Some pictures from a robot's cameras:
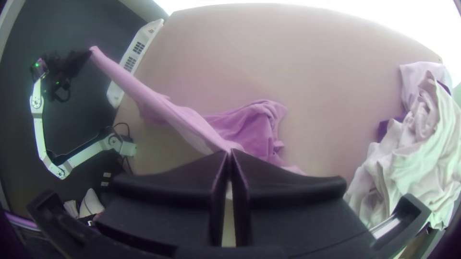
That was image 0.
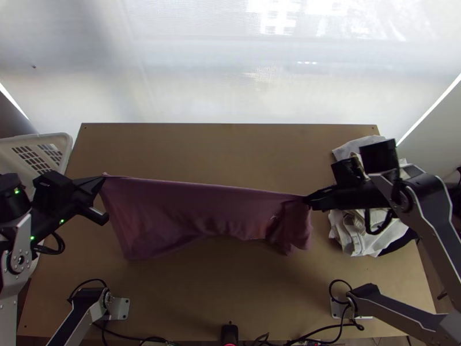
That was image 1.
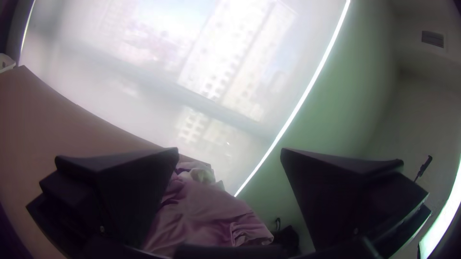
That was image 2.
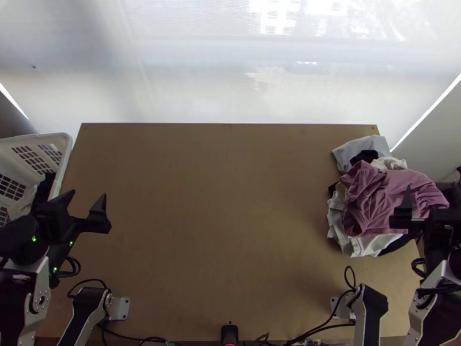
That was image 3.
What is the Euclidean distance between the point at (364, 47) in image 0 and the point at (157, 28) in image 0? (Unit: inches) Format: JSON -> {"result_in": 35.4}
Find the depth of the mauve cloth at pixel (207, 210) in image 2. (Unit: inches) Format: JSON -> {"result_in": 9.8}
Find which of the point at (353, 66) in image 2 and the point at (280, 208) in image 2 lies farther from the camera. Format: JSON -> {"result": "point at (280, 208) in image 2"}
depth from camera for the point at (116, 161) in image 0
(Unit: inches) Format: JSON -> {"result_in": 66.1}
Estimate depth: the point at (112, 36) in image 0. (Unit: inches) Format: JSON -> {"result_in": 46.7}
